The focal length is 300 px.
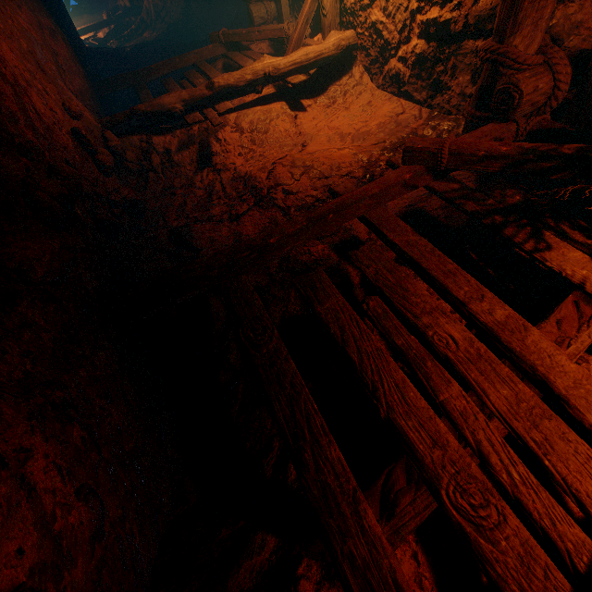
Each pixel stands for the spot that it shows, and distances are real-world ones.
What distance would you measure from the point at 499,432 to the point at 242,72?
5.50 m

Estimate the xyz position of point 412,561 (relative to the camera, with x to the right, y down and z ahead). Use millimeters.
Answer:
(523, 1194, 1334)

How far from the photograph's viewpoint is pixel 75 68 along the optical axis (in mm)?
4961

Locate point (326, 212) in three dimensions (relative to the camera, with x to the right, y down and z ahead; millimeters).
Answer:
(246, -665, 2352)

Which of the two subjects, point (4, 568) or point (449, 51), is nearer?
point (4, 568)

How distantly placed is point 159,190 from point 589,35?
4.99m

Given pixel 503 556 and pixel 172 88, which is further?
pixel 172 88

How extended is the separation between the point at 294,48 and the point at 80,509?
22.4ft

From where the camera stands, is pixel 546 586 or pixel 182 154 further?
pixel 182 154

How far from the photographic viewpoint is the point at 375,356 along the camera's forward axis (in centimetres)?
179

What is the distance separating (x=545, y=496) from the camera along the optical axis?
1.29 metres

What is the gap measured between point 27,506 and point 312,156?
4096 millimetres

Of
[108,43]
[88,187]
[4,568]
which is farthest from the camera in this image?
[108,43]

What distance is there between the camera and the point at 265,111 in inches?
191

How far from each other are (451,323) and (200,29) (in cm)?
1299

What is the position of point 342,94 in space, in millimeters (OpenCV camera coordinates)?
(825, -3552, 5227)

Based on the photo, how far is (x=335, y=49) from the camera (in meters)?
4.88

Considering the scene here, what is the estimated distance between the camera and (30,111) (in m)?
2.22

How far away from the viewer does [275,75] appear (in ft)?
15.5

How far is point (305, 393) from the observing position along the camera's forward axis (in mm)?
1703

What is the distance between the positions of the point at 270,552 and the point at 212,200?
384 cm

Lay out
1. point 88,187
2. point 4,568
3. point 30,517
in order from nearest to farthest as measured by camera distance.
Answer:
point 4,568 → point 30,517 → point 88,187

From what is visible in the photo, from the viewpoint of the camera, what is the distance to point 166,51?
8609 millimetres
